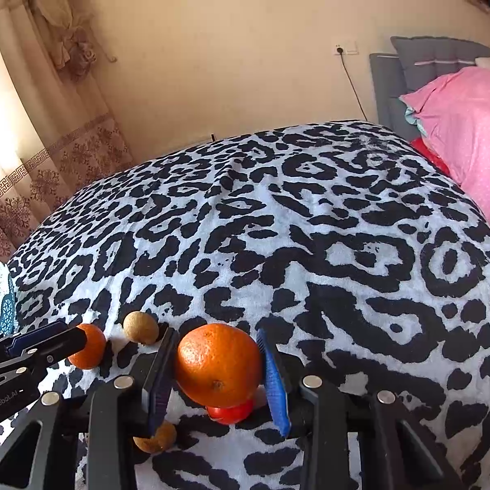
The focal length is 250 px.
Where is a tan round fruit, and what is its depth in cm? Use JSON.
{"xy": [139, 325], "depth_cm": 18.2}
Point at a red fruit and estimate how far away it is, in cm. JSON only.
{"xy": [225, 416], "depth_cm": 12.4}
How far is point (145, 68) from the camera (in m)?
1.130
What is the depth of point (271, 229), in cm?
23.3
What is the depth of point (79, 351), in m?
0.174
